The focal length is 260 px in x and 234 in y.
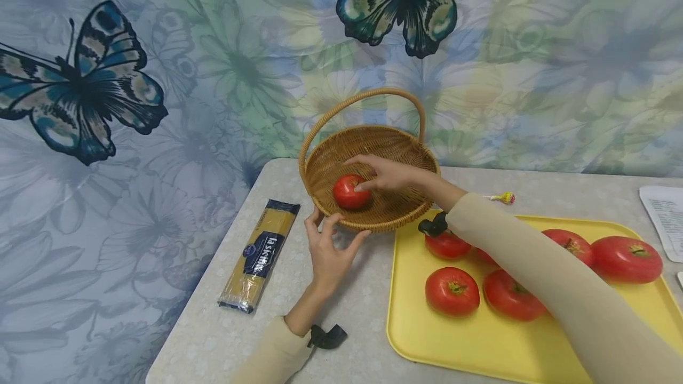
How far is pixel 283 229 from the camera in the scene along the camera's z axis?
561mm

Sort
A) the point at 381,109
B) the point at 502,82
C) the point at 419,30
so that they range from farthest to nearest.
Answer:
the point at 381,109, the point at 502,82, the point at 419,30

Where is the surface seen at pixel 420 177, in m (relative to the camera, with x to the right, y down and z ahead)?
(0.112, -0.022, 0.403)

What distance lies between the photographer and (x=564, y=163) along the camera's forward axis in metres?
0.559

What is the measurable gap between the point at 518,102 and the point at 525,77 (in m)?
0.051

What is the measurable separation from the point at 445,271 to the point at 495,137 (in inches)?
13.10

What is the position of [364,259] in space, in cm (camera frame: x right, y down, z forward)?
(3.0, 15.4, 51.3)

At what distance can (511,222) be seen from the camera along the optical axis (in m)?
0.320

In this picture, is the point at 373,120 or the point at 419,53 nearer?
the point at 419,53

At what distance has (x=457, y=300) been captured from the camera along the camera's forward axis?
1.253 ft

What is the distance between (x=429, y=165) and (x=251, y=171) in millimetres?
486

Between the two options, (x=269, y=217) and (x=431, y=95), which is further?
(x=269, y=217)

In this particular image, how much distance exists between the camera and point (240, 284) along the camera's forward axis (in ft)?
1.580

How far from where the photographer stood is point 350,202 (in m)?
0.539

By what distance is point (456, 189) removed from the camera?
384 mm

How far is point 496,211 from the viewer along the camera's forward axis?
0.334 meters

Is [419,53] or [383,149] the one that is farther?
[383,149]

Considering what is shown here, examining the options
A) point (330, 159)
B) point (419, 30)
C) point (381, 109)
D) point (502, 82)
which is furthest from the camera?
point (330, 159)

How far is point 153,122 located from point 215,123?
6.50 inches

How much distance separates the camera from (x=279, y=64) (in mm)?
456

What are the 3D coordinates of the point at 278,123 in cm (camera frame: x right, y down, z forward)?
(-17.0, -17.8, 61.5)

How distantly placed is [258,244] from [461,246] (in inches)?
15.43

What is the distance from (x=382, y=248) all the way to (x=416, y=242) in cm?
7.0
